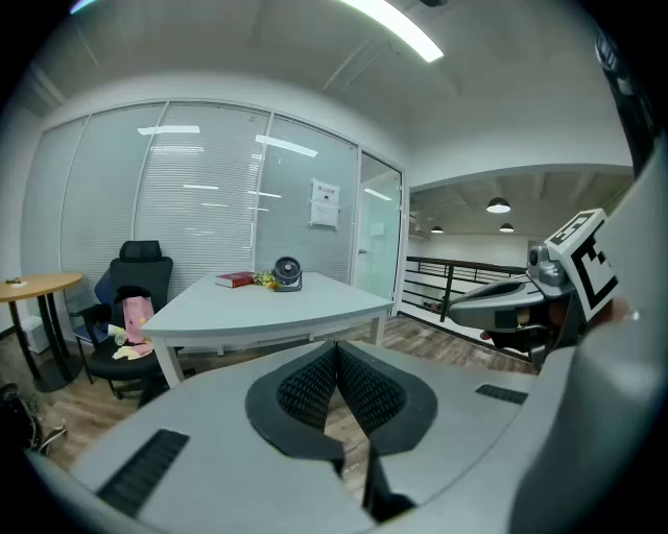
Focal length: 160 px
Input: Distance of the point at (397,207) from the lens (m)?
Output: around 2.383m
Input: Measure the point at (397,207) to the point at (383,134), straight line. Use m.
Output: around 1.186m
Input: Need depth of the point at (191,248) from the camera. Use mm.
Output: around 1066mm
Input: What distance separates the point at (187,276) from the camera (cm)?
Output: around 106.8cm
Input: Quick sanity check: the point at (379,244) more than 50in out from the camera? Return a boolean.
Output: true
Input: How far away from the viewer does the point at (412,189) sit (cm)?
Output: around 244.3cm
